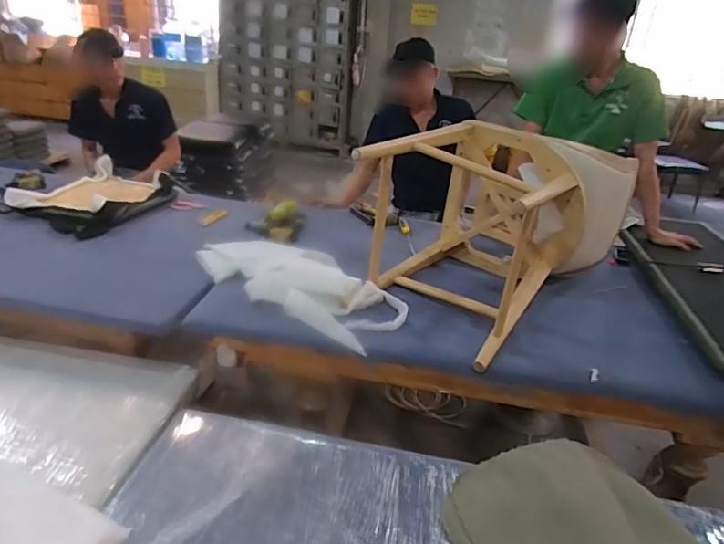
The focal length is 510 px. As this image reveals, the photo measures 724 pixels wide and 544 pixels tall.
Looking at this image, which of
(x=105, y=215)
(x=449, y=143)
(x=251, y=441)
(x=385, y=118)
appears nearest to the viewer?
(x=251, y=441)

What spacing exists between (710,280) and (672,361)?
0.640 meters

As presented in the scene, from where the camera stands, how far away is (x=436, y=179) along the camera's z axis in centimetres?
225.9

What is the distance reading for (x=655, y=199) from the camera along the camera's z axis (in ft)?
6.055

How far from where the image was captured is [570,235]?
59.73 inches

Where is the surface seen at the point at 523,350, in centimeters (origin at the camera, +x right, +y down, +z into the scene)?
(41.9, 20.4, 132.8)

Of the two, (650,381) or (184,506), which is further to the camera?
(650,381)

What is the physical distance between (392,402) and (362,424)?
0.158 meters

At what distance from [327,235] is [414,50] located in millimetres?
796

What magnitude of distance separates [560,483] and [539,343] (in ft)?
1.492

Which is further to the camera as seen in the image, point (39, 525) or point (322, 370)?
point (322, 370)

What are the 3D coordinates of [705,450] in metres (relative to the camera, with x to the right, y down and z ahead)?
(0.875, 0.454, 1.307)

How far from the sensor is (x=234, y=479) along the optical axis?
1064 millimetres

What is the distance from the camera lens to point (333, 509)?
0.998 m

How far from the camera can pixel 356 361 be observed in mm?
1392

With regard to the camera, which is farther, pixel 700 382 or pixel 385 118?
pixel 385 118

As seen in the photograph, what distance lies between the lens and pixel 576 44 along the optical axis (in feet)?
5.807

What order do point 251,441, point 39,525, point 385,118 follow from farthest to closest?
point 385,118 > point 251,441 > point 39,525

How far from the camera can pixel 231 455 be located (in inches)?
44.37

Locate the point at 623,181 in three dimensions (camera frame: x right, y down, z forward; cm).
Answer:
(79.7, -27.7, 156.6)

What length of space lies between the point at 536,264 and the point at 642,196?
0.638 m

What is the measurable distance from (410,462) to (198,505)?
442 millimetres

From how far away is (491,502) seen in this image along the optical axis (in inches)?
38.10
